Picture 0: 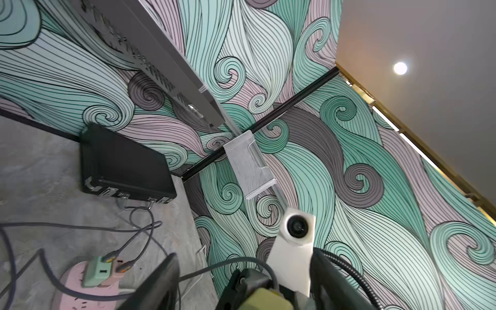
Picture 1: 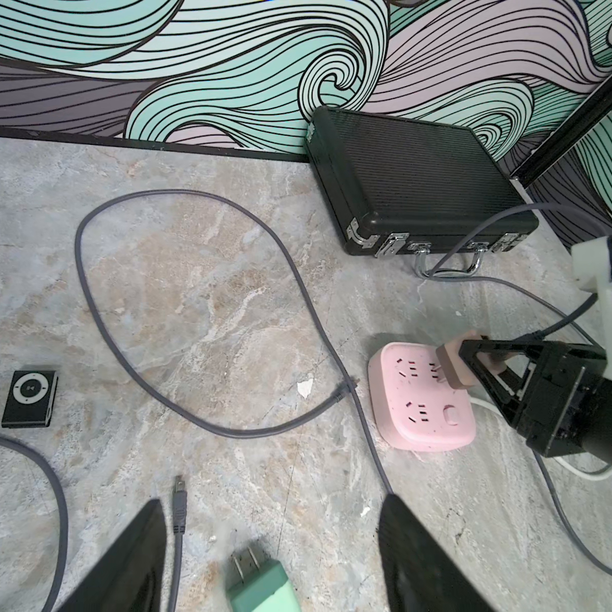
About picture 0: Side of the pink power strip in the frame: left.
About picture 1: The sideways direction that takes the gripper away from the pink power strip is left.
